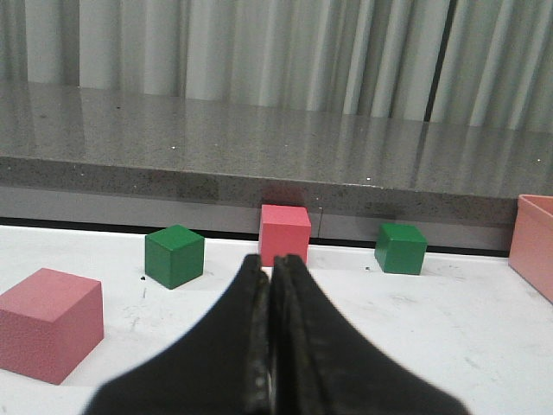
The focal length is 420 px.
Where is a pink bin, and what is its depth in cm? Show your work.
Location: (530, 257)
Edges: (530, 195), (530, 283)
Size in the image = 283 - 195 = 88 px
Real size ~ 11.8 cm
Distance from the camera = focal length * real size / size in the image = 420 * 11.8 / 88 = 56.3 cm
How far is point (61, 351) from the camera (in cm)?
32.8
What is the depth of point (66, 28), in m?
1.101
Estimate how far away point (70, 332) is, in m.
0.335
